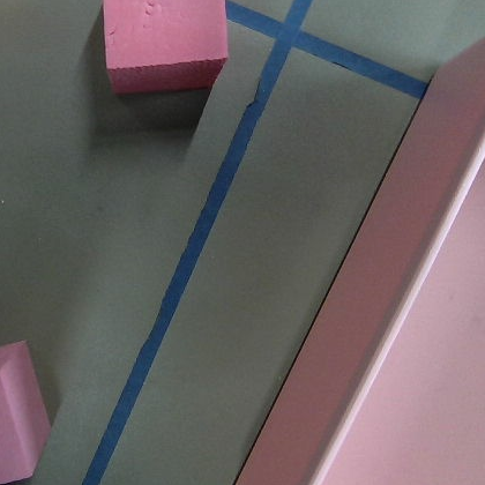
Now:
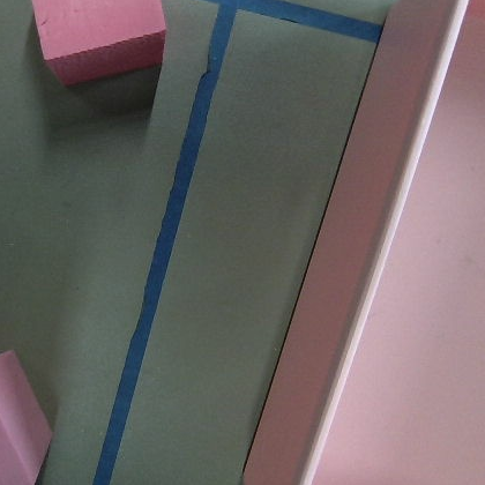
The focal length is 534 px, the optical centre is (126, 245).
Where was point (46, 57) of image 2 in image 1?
[109, 66]
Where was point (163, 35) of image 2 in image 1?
[223, 62]
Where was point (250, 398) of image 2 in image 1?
[247, 422]
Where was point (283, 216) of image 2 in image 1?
[306, 251]
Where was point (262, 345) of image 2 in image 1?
[267, 372]
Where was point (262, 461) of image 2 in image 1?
[253, 484]
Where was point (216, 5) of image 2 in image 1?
[272, 39]
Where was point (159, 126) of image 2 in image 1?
[200, 147]
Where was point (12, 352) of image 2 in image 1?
[24, 343]
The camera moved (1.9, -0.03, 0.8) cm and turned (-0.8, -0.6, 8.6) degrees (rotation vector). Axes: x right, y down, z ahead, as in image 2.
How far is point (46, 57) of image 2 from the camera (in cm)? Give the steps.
Match in image 1: (109, 66)
Lens distortion: small
Corrected for the turn = (109, 66) rotated by (0.8, 0.6, -8.6) degrees = (87, 62)
Disparity in x = 87 − 46 = 41 px
Pixels from centre = 87 − 126 = -39 px
Depth = (focal length × move right − pixels from centre × move ahead) ÷ disparity = (534 × 1.9 − (-39) × 0.8) ÷ 41 = (1014.6 − (-31.2)) ÷ 41 = 1045.8 ÷ 41 = 25.5 cm
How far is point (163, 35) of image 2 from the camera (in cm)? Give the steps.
Match in image 1: (223, 62)
Lens distortion: small
Corrected for the turn = (223, 62) rotated by (0.8, 0.6, -8.6) degrees = (200, 40)
Disparity in x = 200 − 163 = 37 px
Pixels from centre = 200 − 126 = 74 px
Depth = (focal length × move right − pixels from centre × move ahead) ÷ disparity = (534 × 1.9 − 74 × 0.8) ÷ 37 = (1014.6 − 59.2) ÷ 37 = 955.4 ÷ 37 = 25.8 cm
